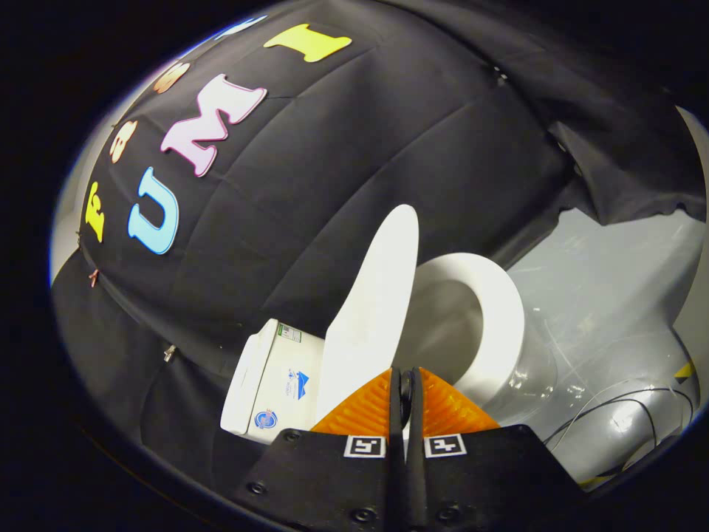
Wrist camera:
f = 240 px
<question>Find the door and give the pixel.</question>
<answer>Not in the image</answer>
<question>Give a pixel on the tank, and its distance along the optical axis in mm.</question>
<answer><270, 388>, 422 millimetres</answer>
